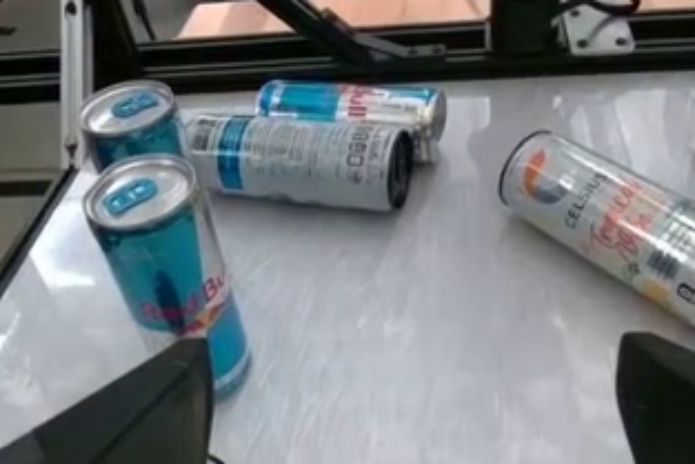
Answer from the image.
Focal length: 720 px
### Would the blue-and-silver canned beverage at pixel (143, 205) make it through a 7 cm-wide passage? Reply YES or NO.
YES.

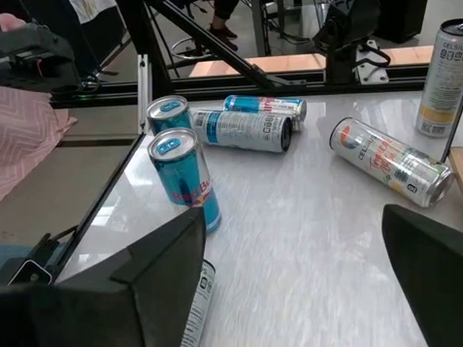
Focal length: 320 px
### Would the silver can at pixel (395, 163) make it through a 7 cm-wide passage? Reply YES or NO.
YES.

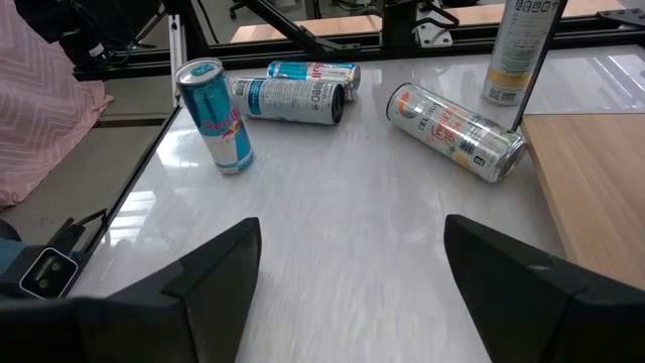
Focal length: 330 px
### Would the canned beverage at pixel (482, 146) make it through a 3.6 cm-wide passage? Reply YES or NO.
NO.

